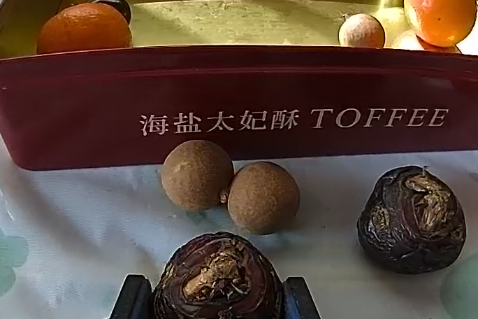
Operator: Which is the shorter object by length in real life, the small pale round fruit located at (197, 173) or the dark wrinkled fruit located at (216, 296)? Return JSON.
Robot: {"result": "small pale round fruit"}
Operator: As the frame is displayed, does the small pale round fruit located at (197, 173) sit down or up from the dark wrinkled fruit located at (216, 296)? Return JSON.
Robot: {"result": "up"}
